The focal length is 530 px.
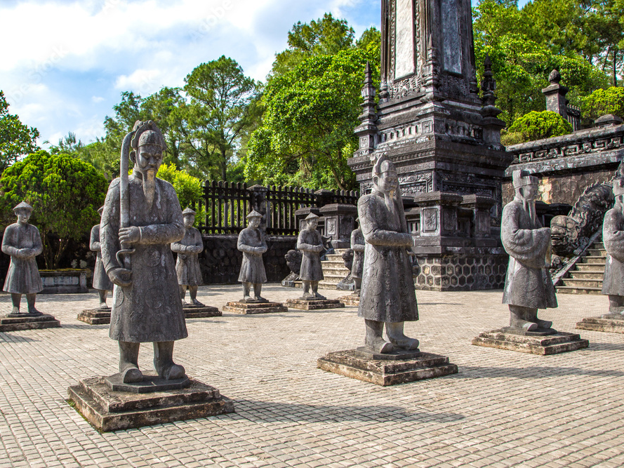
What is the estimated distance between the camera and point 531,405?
14.3 feet

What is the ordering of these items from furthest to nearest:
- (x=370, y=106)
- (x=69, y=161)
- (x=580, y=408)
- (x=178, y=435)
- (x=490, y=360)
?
(x=370, y=106)
(x=69, y=161)
(x=490, y=360)
(x=580, y=408)
(x=178, y=435)

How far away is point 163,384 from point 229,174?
3424cm

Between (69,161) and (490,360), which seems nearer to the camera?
(490,360)

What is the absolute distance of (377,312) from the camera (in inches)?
211

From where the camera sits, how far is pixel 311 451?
132 inches

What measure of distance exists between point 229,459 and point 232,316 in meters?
7.11

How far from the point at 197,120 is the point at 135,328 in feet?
110

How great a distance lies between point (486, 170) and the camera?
58.1 ft

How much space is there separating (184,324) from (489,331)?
14.0 feet

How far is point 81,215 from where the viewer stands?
47.8 ft

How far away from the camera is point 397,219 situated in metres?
5.52

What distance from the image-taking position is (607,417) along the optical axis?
4.06 meters

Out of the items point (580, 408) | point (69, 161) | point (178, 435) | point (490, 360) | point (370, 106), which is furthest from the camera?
point (370, 106)

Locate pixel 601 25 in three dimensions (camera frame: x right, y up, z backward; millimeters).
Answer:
(18727, 13507, -34800)

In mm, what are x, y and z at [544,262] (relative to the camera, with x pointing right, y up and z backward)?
(2875, -356, -6635)

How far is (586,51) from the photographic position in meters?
35.5

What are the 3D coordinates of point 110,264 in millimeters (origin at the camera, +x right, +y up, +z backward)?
(-1575, -236, -4121)

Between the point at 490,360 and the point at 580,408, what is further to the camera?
the point at 490,360

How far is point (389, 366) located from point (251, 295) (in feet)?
30.5

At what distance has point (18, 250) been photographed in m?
8.63

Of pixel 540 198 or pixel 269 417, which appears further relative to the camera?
pixel 540 198

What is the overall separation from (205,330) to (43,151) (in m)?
9.44
